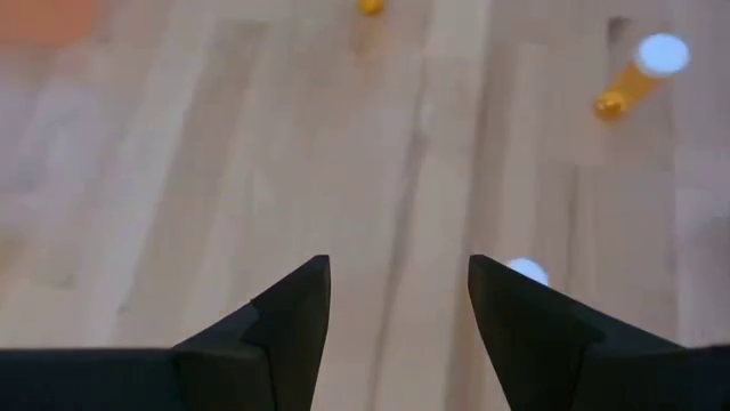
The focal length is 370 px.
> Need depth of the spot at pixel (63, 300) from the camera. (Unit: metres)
Around 0.272 m
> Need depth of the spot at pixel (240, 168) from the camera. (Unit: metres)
Around 0.288 m
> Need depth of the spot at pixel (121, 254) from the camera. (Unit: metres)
Around 0.278 m
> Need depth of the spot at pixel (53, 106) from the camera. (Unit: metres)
Around 0.318 m
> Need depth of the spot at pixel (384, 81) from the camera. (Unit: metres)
Around 0.297 m
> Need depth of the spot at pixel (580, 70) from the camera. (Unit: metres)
Around 0.285 m
